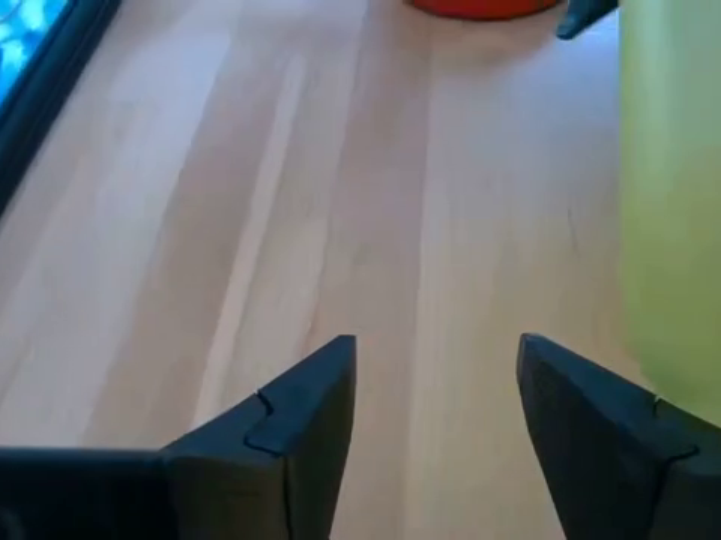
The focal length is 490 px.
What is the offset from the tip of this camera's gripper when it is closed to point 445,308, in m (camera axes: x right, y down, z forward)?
(0.025, -0.002, 0.117)

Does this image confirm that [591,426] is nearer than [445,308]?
Yes

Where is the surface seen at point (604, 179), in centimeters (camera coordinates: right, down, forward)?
(13.0, -4.8, 25.3)

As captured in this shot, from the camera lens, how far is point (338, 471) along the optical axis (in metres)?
0.09

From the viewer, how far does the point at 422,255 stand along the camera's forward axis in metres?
0.24

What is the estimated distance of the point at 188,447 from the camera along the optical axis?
0.06 metres

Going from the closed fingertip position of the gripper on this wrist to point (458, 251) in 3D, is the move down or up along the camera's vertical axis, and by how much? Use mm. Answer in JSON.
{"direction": "up", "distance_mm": 29}

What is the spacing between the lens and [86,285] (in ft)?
0.82

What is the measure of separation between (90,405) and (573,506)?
212 mm

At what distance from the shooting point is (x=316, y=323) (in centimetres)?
22.9

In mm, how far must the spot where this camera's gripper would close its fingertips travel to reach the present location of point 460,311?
119

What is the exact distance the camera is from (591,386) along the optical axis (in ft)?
0.25

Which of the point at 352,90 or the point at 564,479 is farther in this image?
the point at 352,90

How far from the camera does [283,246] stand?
0.25 m

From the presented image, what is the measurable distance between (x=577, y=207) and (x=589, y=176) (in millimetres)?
23

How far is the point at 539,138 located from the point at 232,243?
0.589 ft

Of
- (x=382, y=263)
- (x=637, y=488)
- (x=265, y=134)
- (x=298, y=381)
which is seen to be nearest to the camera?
(x=637, y=488)

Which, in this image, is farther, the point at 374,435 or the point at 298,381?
the point at 374,435

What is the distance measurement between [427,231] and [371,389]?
8.6 cm

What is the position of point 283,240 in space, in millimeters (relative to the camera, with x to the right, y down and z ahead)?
(-40, -15, 253)

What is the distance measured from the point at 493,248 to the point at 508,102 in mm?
104

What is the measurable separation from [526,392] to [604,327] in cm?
14.9

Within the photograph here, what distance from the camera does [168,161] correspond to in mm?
289

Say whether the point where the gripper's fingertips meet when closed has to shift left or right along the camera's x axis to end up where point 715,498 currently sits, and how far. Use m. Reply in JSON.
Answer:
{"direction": "right", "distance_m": 0.020}

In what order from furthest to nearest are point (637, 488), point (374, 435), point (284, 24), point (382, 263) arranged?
point (284, 24) → point (382, 263) → point (374, 435) → point (637, 488)

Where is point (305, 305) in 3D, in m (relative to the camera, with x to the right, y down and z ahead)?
(-0.026, 0.017, 0.234)

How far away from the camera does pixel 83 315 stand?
242 millimetres
